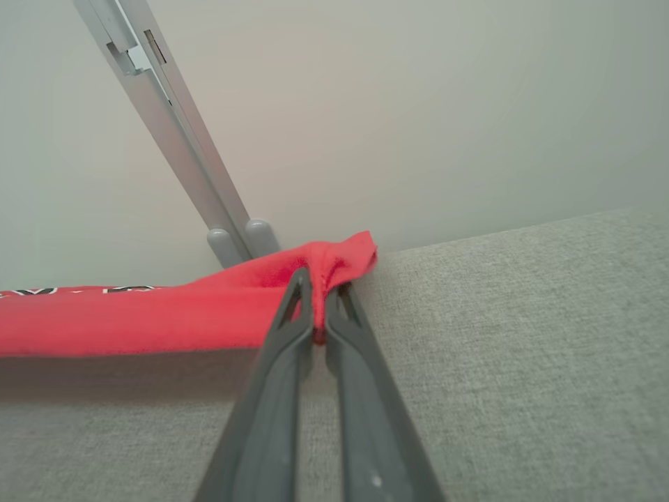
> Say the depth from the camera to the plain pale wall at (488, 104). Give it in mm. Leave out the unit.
406
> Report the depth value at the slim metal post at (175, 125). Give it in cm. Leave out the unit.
41.1
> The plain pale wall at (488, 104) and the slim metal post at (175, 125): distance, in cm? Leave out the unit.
37.4
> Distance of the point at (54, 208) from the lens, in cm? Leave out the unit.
48.1
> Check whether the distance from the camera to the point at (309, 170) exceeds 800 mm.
no
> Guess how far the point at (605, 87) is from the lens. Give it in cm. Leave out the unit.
39.6
